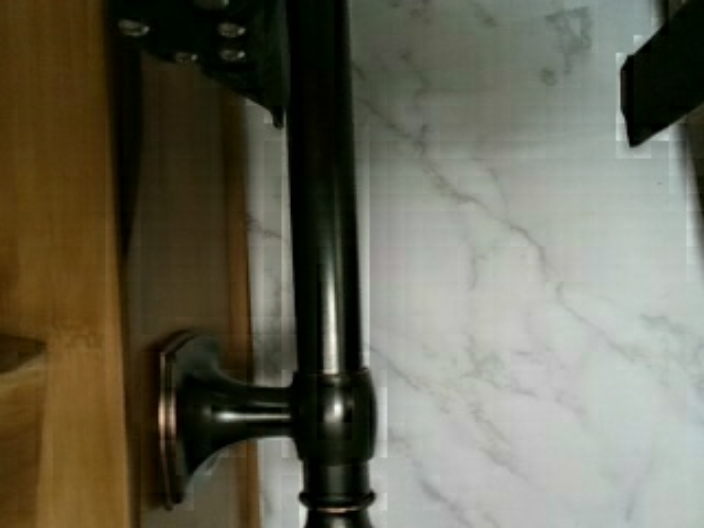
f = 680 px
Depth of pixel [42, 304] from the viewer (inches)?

Roughly 6.8 inches.

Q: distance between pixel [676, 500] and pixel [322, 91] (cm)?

Best guess: 21.4 centimetres.

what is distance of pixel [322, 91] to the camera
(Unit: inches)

8.1 inches.

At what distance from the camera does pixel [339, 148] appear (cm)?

The depth is 20.8 centimetres.

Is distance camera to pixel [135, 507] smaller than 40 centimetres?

yes

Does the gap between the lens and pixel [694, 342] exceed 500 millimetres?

no

